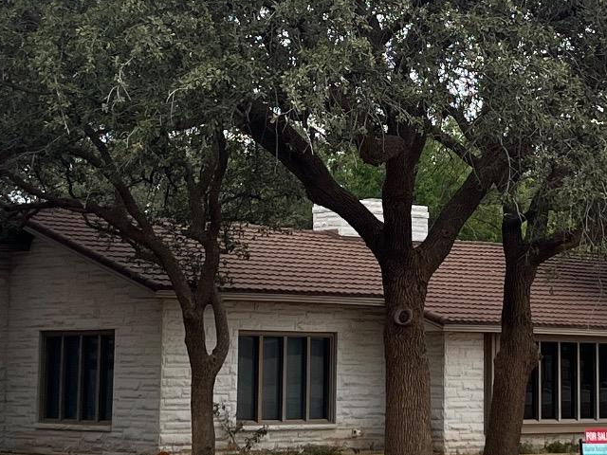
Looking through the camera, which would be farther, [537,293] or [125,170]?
[537,293]

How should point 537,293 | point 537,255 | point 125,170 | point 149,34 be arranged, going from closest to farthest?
point 149,34
point 125,170
point 537,255
point 537,293

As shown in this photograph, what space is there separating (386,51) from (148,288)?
464 inches

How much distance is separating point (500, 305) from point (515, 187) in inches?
583

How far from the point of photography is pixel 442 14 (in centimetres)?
1322

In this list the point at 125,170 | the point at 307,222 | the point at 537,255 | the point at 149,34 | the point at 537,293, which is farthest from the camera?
the point at 307,222

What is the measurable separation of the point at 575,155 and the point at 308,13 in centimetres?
279

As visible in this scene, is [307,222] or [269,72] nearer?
[269,72]

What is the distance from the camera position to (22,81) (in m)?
14.4

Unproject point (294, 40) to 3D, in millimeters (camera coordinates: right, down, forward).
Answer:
(-83, -1732, 13379)

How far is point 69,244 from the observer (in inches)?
1038

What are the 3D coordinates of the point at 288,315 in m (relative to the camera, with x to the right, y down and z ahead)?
(-0.27, 1.61, 26.92)

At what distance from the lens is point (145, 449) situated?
82.0 feet

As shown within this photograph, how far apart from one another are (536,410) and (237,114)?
16983 mm

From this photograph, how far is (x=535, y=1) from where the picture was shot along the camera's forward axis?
558 inches

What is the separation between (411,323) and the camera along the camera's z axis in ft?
58.0

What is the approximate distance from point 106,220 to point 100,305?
6.83 metres

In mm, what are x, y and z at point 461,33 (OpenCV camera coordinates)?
(1414, -1736, 12958)

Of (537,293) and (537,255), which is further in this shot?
(537,293)

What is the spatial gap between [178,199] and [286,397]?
19.8 ft

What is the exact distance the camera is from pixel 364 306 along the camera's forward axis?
91.3ft

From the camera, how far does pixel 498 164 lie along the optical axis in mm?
14928

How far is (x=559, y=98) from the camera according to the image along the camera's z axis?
1315 cm
